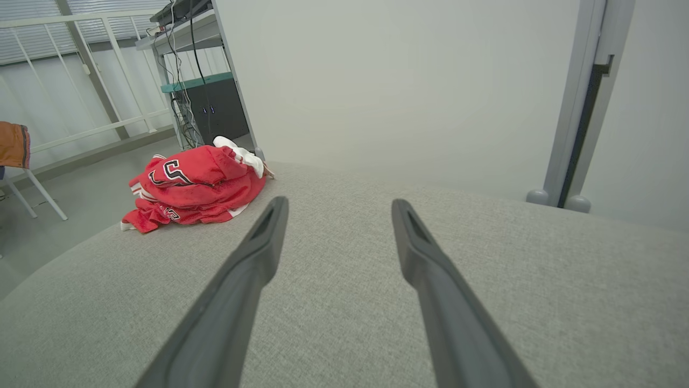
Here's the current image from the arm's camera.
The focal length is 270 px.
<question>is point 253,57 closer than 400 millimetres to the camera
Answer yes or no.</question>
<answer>No</answer>
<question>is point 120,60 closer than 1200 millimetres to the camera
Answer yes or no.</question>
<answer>No</answer>
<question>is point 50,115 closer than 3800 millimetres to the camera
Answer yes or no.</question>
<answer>Yes</answer>
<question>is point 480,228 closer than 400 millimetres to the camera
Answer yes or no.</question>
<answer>Yes</answer>
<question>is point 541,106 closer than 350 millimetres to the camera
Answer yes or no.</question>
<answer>No</answer>
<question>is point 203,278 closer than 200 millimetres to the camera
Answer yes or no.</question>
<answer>No</answer>
